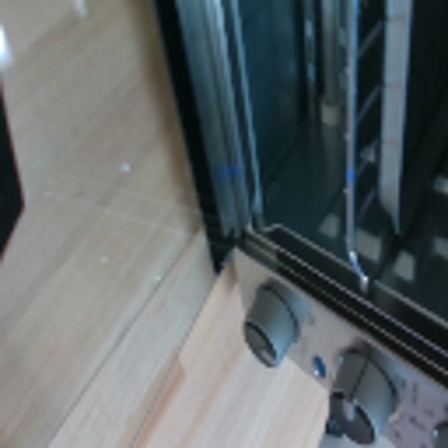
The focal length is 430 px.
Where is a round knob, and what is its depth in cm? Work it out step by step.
Location: (271, 320)
Opposite edges: (250, 313), (294, 335)
Size in pixels = sqrt((294 - 250)**2 + (335 - 313)**2) = 49 px
Real size ~ 3.0 cm
Depth = focal length * real size / size in pixels = 430 * 3.0 / 49 = 26.3 cm
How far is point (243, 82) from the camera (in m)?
0.25
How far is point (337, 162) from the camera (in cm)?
29.9
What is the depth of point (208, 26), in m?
0.22
